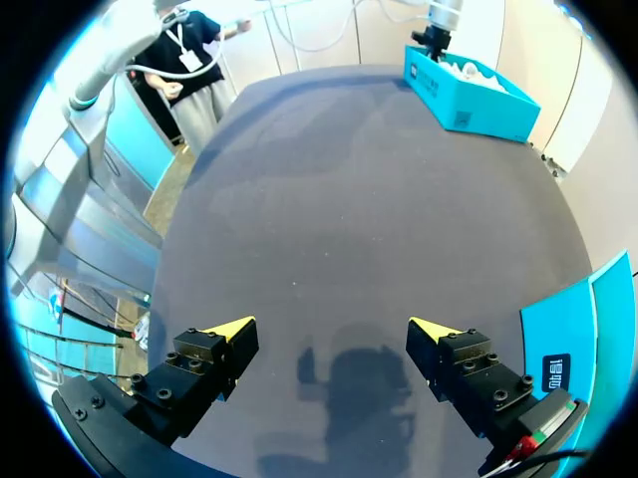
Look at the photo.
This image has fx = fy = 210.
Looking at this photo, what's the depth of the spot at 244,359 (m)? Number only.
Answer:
0.092
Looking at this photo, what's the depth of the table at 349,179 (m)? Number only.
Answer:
0.344
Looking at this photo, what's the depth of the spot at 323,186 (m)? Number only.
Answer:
0.344
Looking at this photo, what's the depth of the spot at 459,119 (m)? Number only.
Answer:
0.351
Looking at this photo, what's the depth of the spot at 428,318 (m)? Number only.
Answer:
0.234
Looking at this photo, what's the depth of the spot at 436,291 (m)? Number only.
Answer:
0.247
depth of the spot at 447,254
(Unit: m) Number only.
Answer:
0.267
